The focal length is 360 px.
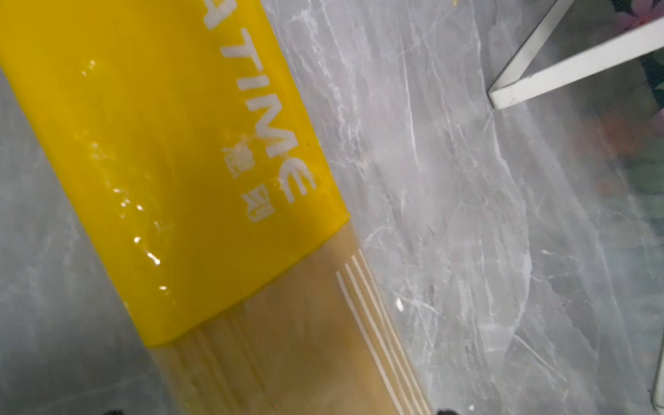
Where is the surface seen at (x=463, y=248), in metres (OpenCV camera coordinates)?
(0.070, 0.022, 0.206)

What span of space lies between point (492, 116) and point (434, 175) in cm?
7.2

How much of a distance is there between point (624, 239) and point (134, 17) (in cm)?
39.6

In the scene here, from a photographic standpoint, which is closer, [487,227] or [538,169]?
[487,227]

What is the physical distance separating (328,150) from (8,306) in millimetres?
122

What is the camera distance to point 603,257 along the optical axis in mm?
311

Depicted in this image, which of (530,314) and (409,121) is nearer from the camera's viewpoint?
(409,121)

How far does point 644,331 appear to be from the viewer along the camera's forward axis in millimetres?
338

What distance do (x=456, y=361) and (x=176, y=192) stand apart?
0.163 m

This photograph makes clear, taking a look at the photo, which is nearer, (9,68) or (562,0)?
(9,68)

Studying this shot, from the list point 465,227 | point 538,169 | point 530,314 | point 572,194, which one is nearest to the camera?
point 465,227

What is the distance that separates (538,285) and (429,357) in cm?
11.1

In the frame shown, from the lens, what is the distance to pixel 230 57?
0.106 m

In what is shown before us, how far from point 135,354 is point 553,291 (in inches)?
10.18

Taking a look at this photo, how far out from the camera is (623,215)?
347mm

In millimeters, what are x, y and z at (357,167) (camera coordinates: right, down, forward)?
(10, -16, 168)

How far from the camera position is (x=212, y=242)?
9.4cm

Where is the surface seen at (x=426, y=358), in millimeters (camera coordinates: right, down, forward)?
(44, 69, 176)

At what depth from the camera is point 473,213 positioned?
0.710 feet

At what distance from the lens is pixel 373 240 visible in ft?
0.549

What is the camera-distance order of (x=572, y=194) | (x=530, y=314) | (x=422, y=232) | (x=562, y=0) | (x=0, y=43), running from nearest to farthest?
(x=0, y=43)
(x=422, y=232)
(x=530, y=314)
(x=572, y=194)
(x=562, y=0)

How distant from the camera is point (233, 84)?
0.105m

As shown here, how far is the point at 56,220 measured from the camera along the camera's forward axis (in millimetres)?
92
